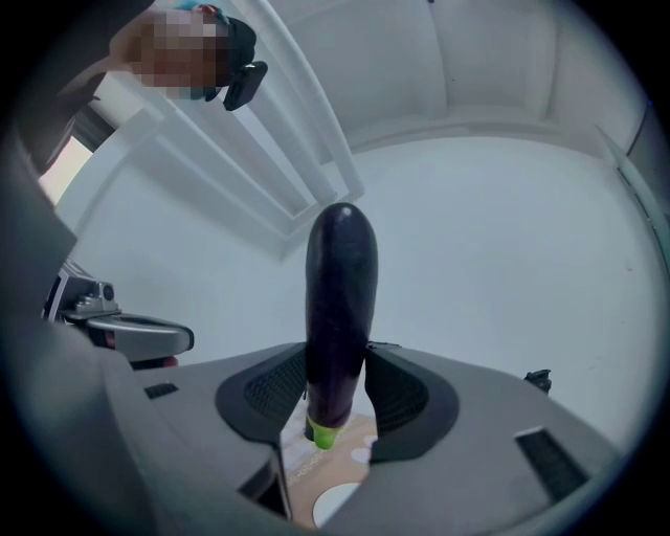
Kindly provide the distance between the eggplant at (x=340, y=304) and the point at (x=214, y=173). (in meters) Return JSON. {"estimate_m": 1.003}
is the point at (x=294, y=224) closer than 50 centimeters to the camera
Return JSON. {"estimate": false}
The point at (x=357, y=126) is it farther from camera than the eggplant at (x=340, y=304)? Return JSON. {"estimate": true}
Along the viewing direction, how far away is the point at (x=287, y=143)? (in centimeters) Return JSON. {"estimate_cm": 66.6}
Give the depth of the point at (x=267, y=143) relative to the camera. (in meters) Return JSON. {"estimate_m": 0.763}
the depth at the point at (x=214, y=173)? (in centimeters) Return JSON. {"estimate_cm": 64.6}
